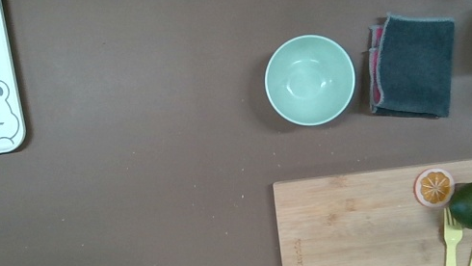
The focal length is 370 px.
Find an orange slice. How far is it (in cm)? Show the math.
Location: (433, 188)
Edge pixels: (414, 187), (454, 187)
Span in pixels = 454 - 414 = 40 px
Physical span: about 5.7 cm
Depth = focal length * physical span / span in pixels = 370 * 5.7 / 40 = 52.7 cm
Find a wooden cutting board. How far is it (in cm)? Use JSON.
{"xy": [360, 226], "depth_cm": 55.5}
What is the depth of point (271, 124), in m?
0.560
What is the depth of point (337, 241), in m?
0.558
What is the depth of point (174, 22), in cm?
55.2
